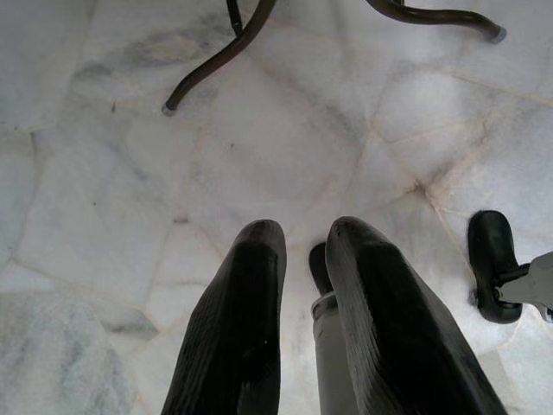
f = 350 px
Of pixel (x=114, y=20) and pixel (x=373, y=144), the camera is farther from pixel (x=114, y=20).
Of pixel (x=349, y=50) and pixel (x=72, y=81), the camera is farther from pixel (x=72, y=81).
Of pixel (x=2, y=281) and pixel (x=174, y=93), the camera is farther from pixel (x=2, y=281).
Looking through the camera, pixel (x=531, y=346) is about sixty-two centimetres away.
The real-world distance between pixel (x=349, y=50) and pixel (x=2, y=281) is approximately ninety centimetres.
